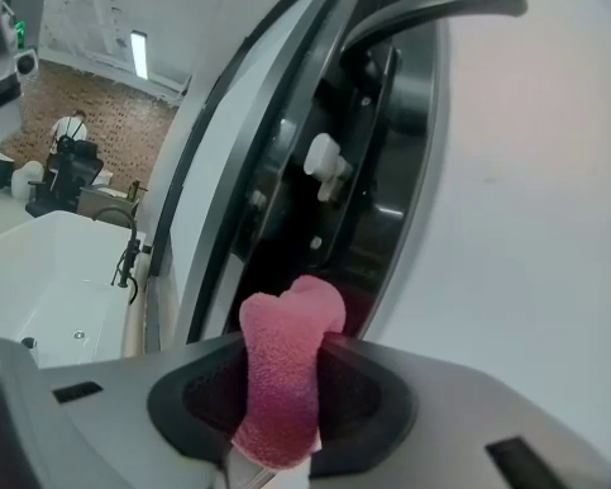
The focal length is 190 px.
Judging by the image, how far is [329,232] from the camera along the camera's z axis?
135 millimetres

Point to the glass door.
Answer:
(561, 233)

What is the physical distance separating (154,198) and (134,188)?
2.209 feet

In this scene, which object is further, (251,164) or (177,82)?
(177,82)

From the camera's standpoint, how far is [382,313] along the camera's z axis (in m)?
0.116

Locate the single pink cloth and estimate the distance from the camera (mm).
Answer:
[283, 389], 77 mm

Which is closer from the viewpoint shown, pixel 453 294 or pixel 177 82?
pixel 453 294

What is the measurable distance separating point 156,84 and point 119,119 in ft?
2.908

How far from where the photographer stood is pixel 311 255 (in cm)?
14.1

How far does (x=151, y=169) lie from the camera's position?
2.598m

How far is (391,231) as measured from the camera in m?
0.110

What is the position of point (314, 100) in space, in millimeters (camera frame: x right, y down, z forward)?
(10, -118, 136)

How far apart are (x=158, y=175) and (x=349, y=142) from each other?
8.648 ft

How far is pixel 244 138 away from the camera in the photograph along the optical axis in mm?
169

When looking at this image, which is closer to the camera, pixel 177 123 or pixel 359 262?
pixel 359 262

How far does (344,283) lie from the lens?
0.405 ft

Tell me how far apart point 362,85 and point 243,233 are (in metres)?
0.168

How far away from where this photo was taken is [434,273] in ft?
0.326

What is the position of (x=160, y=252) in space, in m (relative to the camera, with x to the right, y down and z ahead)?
(-1.296, 0.086, 1.434)
